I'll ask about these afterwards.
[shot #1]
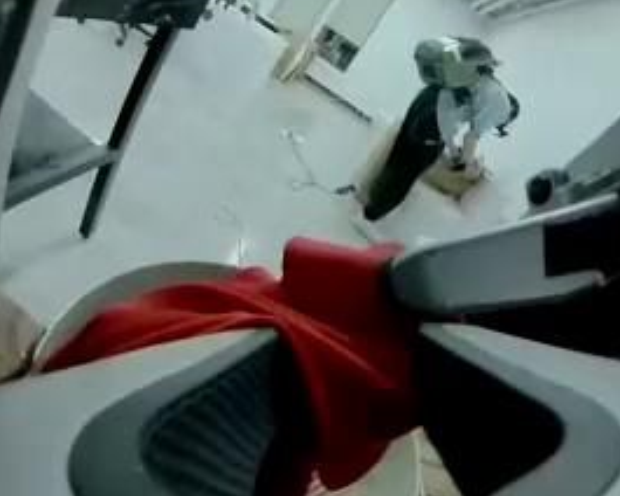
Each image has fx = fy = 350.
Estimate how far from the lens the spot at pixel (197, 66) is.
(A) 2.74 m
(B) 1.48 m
(A) 2.74 m
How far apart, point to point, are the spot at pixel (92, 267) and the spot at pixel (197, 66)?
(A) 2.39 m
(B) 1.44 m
(A) 2.39 m
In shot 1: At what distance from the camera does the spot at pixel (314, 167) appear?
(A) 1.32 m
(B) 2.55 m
(B) 2.55 m
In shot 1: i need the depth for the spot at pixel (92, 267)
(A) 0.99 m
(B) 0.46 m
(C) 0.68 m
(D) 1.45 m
(A) 0.99 m
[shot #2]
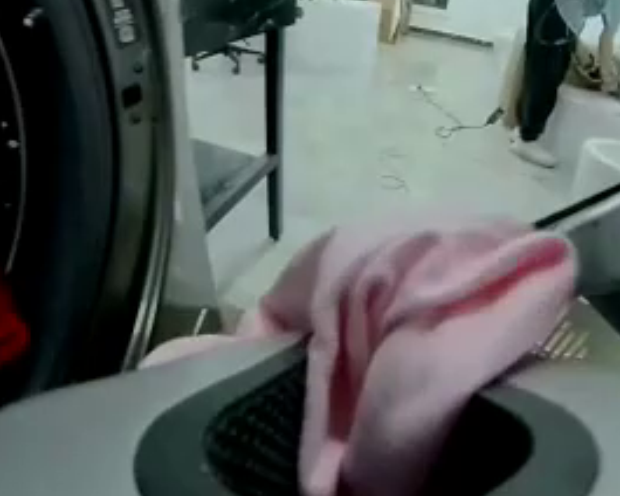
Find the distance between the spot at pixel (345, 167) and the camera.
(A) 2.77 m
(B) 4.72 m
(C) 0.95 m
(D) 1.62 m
(D) 1.62 m
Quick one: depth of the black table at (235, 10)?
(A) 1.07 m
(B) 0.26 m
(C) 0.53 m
(C) 0.53 m
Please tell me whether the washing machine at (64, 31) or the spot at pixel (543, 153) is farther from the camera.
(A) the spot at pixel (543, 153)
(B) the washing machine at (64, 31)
(A) the spot at pixel (543, 153)
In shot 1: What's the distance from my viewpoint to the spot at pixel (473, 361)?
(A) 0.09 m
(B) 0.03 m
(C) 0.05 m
(A) 0.09 m
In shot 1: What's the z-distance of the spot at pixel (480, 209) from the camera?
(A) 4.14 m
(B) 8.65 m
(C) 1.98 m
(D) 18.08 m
(C) 1.98 m
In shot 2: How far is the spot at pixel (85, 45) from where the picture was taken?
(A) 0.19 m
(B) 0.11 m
(A) 0.19 m
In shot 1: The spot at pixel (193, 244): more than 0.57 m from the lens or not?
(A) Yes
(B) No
(A) Yes
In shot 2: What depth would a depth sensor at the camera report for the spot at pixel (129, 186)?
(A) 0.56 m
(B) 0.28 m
(B) 0.28 m
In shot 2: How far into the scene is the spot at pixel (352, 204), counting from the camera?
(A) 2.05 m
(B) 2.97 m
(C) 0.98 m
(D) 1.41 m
(D) 1.41 m
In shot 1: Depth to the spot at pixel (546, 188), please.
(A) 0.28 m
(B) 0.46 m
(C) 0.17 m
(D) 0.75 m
(C) 0.17 m
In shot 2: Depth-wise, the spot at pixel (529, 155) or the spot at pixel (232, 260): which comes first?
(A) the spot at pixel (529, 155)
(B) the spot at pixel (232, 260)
(B) the spot at pixel (232, 260)
